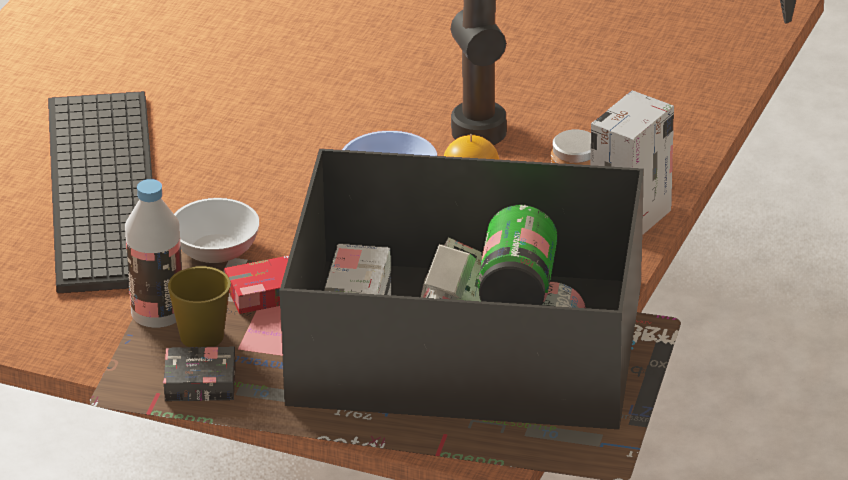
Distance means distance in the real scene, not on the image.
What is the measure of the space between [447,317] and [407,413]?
0.153 meters

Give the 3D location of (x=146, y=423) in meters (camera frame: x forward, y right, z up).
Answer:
(5.709, -0.417, -0.276)

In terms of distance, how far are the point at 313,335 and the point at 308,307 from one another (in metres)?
0.041

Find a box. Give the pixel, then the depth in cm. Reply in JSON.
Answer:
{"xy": [256, 284], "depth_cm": 467.9}

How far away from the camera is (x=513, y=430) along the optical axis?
4478mm

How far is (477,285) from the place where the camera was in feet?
15.056

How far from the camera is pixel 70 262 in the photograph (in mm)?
4742

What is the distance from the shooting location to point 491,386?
4.465 metres

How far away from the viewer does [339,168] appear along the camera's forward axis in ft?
15.342

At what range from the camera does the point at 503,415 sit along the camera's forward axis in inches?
176.68

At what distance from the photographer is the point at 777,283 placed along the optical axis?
235.50 inches

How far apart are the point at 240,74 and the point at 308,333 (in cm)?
75.7

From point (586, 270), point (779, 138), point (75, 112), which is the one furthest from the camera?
point (779, 138)

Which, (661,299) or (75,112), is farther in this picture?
(661,299)

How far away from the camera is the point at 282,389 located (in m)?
4.550

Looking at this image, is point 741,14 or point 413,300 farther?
point 741,14

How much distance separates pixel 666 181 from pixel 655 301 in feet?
3.781

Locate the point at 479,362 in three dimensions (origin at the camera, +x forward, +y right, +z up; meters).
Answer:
(4.447, 0.065, -0.143)
